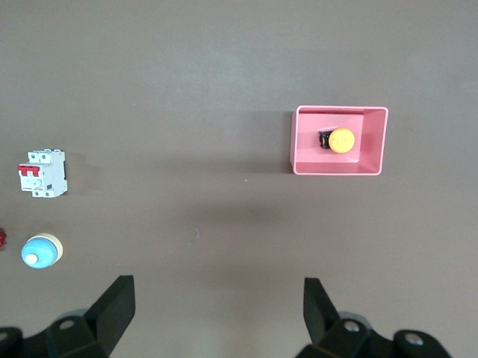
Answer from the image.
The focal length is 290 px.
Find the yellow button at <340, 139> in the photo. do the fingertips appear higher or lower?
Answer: lower
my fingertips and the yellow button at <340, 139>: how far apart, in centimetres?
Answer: 34.4
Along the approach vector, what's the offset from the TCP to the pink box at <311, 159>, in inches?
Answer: 14.7
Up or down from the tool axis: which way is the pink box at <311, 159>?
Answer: up
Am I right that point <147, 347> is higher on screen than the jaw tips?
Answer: no
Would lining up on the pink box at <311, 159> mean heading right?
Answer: yes
